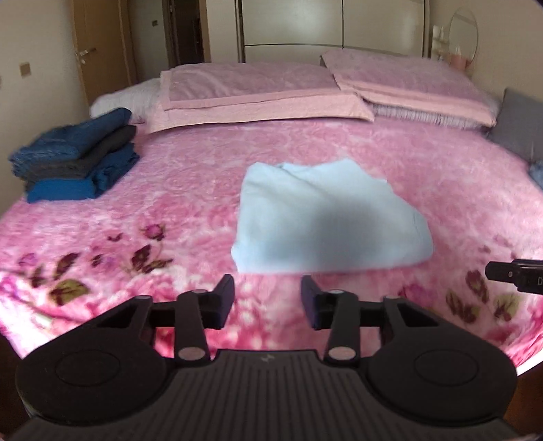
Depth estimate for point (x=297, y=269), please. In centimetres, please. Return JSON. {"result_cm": 31.6}
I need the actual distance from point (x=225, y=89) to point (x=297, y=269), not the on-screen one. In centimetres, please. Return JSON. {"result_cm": 66.9}
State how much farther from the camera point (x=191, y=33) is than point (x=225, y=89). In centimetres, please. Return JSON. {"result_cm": 182.1}
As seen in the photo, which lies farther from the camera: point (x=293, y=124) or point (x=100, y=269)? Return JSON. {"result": "point (x=293, y=124)"}
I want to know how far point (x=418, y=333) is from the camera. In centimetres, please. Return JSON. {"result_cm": 6.3}
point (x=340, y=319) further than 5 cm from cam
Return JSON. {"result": true}
